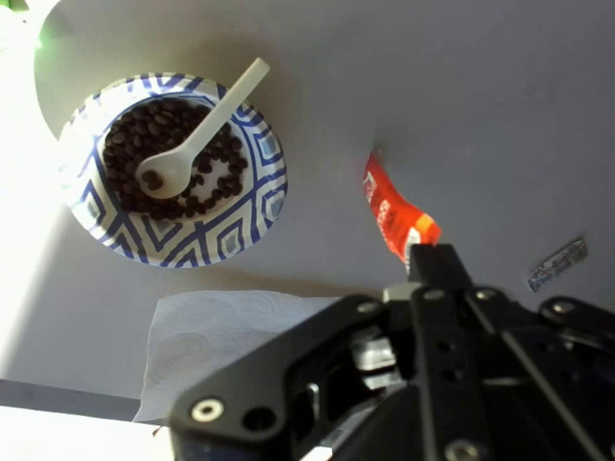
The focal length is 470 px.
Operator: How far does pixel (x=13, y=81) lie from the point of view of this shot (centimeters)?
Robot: Maybe 32 centimeters.
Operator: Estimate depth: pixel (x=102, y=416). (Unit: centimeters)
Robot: About 51 centimeters from the camera.
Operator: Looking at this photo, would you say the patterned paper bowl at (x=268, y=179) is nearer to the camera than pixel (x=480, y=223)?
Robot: yes
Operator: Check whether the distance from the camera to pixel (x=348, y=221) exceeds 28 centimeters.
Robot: yes
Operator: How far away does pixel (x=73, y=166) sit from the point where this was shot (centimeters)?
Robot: It's roughly 33 centimeters from the lens.
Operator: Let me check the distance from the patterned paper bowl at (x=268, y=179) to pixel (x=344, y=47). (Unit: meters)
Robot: I'd say 0.11 meters.
